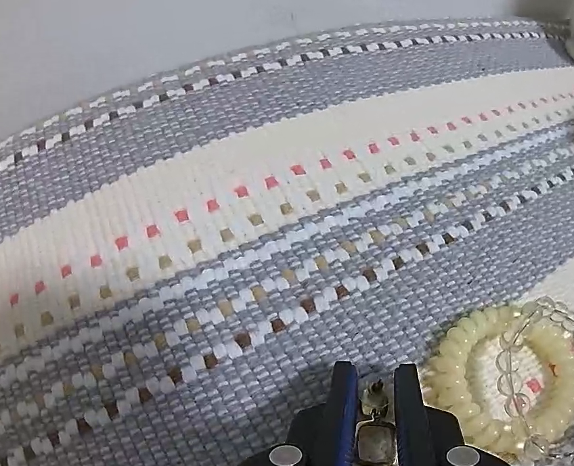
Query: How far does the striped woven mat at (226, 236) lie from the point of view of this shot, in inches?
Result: 6.1 inches
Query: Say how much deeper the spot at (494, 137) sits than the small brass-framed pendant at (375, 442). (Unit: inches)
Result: 3.5 inches
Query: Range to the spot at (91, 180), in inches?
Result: 6.5 inches
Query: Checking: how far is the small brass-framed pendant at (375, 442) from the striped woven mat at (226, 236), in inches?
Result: 3.5 inches
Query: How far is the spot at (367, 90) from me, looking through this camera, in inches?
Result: 8.1 inches
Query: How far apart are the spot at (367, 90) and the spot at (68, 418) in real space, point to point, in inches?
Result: 7.8 inches
